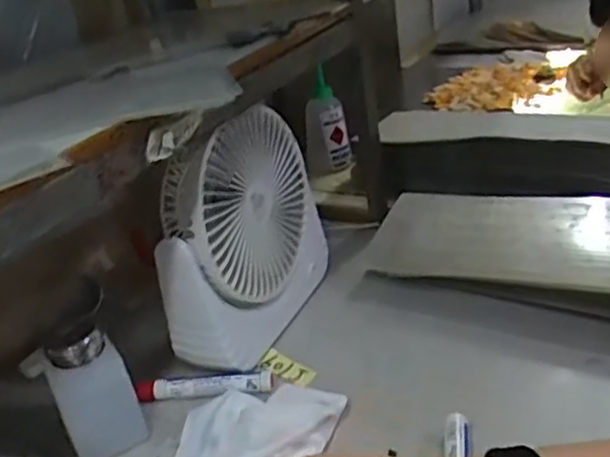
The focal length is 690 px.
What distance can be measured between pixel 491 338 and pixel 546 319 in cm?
4.8

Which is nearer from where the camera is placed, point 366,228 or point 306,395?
point 306,395

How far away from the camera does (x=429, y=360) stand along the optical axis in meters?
0.58

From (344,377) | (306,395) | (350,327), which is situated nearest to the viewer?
(306,395)

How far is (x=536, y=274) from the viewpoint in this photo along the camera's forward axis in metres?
0.57

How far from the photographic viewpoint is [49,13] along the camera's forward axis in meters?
0.68

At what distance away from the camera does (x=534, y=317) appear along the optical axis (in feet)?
1.91

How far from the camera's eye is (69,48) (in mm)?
711

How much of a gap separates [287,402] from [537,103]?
2.958ft

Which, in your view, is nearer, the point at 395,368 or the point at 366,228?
the point at 395,368

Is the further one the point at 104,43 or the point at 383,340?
the point at 104,43

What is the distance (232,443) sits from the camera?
493 millimetres

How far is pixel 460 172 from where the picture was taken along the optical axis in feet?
2.58

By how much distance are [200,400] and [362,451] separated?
0.15 metres

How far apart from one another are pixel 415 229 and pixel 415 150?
0.537 ft

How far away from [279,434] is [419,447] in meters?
0.10

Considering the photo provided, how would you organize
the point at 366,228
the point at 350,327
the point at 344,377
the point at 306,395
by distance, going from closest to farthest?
the point at 306,395
the point at 344,377
the point at 350,327
the point at 366,228

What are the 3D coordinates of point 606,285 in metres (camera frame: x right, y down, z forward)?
(0.236, 0.045, 0.536)

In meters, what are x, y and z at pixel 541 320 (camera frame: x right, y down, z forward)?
(0.199, 0.078, 0.581)

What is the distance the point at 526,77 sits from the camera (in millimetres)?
1323

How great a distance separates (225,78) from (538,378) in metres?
0.33

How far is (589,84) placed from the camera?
1.14 meters

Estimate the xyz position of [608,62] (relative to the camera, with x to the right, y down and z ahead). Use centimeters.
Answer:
(55.6, -30.5, 125.3)
